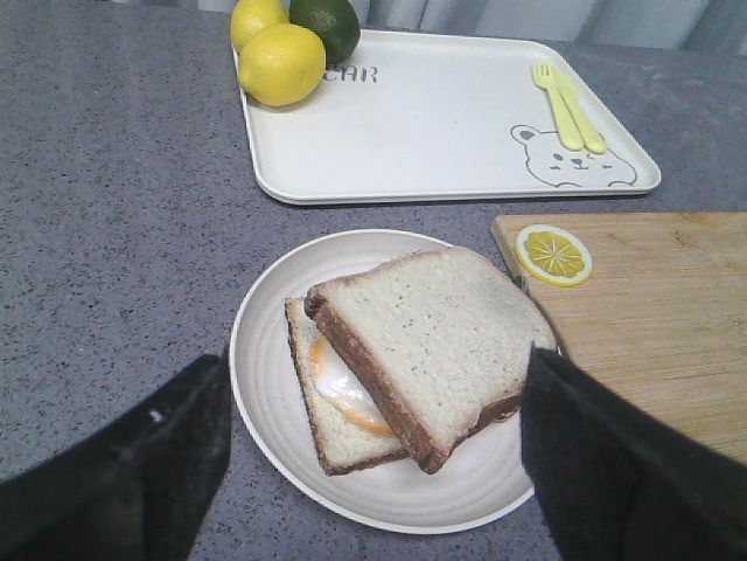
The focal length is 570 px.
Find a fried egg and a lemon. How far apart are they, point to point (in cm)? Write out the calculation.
Fried egg: at (335, 382), depth: about 31.1 cm
Lemon: at (549, 250), depth: about 42.9 cm
Difference across the image: about 16.8 cm
Depth difference = 42.9 - 31.1 = 11.8 cm
Distance = sqrt(difference across the image^2 + depth difference^2) = sqrt(16.8^2 + 11.8^2) = 20.5 cm
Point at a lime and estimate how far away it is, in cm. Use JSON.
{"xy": [333, 22], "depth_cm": 53.4}
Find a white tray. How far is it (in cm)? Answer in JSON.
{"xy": [426, 117], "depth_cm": 55.3}
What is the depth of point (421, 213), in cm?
45.8
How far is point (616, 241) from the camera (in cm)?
46.0
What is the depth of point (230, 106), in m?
0.505
